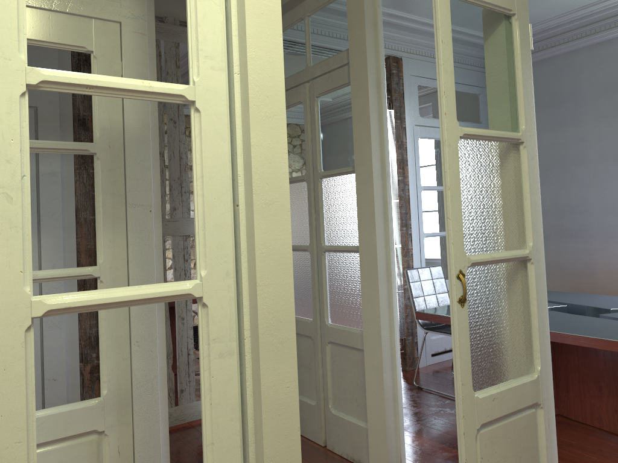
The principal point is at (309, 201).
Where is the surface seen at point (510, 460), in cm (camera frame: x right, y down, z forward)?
(69, 89, 184)

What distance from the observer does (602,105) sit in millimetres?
4642

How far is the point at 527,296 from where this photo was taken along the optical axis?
196 cm

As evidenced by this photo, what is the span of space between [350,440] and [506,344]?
1.41m

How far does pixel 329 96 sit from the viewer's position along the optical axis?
3.07 meters

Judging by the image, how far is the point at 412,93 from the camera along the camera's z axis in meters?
4.89

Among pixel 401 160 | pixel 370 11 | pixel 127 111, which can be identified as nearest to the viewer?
pixel 127 111

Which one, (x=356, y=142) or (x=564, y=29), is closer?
(x=356, y=142)

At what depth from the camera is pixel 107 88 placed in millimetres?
1092

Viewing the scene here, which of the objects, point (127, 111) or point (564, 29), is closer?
point (127, 111)

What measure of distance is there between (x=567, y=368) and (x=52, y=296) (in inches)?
130

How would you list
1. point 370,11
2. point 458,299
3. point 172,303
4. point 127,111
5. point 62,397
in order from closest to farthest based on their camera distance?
point 458,299 < point 127,111 < point 370,11 < point 62,397 < point 172,303

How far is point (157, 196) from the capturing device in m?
2.01

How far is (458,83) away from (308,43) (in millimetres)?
1603

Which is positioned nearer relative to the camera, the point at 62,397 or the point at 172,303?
the point at 62,397

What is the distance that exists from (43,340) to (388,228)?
2.11m

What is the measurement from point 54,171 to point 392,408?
7.70 feet

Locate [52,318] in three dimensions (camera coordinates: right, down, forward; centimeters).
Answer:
(-151, 69, 314)

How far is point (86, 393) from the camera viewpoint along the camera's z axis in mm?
3236

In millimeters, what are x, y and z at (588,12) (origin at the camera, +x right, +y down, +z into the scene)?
(2349, -1591, 4487)

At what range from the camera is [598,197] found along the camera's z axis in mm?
4679

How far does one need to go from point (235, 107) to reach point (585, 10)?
14.1 feet

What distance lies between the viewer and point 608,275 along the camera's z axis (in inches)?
182
